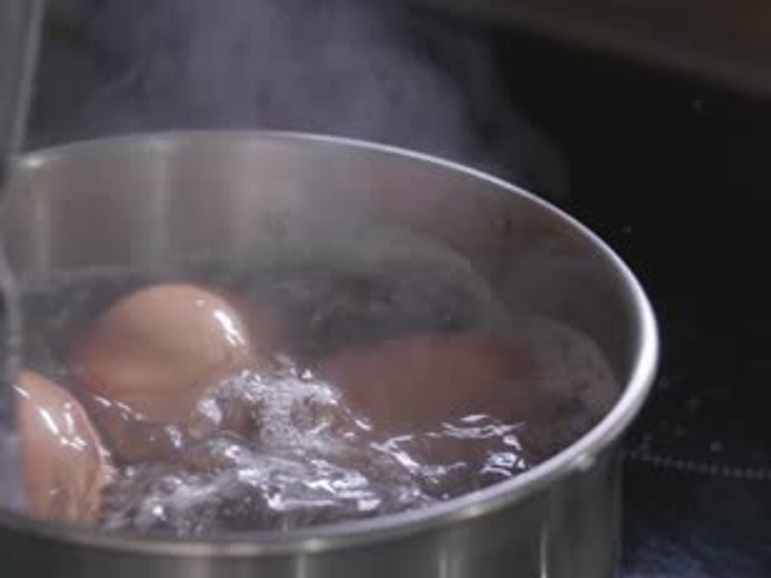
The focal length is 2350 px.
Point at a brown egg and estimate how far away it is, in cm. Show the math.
Position in the image: (434, 381)
Endpoints: (326, 379), (536, 379)
Apparent size = 536 − 326 = 210 px
True size ≈ 5.5 cm
Depth = focal length × true size ÷ apparent size = 2350 × 5.5 ÷ 210 = 61.5 cm
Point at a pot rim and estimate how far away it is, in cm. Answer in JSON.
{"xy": [264, 536], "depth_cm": 46.3}
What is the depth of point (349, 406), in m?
0.616
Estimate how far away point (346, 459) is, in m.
0.587
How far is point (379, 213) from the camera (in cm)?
63.1
